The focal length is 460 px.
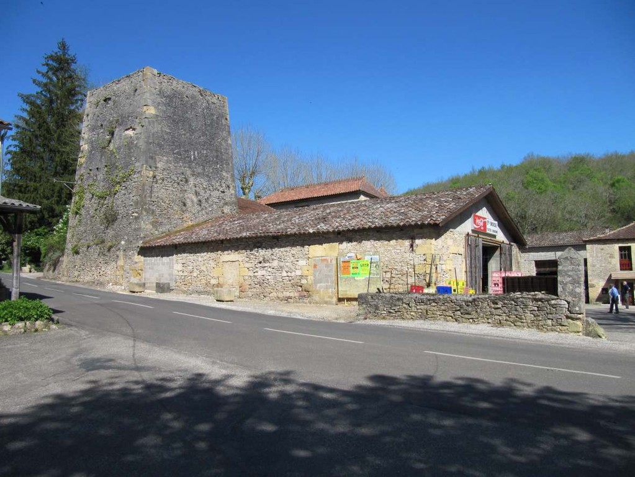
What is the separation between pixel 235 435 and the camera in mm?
4059

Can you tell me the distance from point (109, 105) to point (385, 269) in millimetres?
21766

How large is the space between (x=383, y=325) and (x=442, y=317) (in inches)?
73.6

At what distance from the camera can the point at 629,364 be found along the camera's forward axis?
7664 mm

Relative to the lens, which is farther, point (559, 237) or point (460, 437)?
point (559, 237)

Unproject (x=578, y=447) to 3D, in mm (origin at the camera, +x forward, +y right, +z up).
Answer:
(3846, 2199, -1758)

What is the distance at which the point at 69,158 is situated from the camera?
38625mm

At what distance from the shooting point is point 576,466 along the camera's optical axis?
137 inches

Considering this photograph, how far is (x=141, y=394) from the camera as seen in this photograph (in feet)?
17.5

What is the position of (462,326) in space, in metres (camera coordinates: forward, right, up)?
(12.85, 4.07, -2.47)

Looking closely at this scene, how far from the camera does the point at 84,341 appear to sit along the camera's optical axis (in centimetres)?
883

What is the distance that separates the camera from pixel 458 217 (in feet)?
59.5

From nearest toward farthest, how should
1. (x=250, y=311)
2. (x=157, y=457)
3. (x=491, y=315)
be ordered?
(x=157, y=457) → (x=491, y=315) → (x=250, y=311)

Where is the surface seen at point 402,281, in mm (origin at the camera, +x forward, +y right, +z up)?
(17406, 3239, -1643)

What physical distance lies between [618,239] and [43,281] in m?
40.9

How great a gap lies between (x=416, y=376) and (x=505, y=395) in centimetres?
125

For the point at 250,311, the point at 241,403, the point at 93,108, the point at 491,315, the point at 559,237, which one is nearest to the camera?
the point at 241,403

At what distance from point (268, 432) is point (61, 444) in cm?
177

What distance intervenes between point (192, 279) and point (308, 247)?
743 cm

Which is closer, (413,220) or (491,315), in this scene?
(491,315)

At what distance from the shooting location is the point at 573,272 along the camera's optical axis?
1194 cm

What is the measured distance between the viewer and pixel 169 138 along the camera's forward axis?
91.8ft

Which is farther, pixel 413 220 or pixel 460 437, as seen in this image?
pixel 413 220
